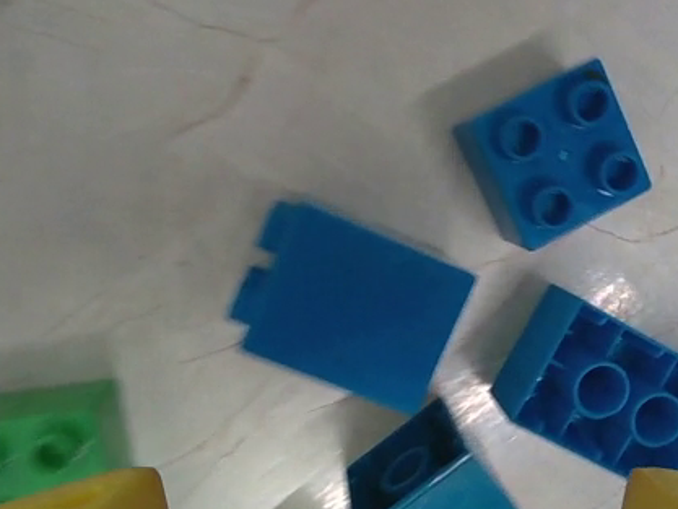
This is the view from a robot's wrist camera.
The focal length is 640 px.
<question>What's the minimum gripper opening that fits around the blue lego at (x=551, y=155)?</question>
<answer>roughly 3.4 cm</answer>
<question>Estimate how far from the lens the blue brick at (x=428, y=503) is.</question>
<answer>That's 13.4 cm.</answer>
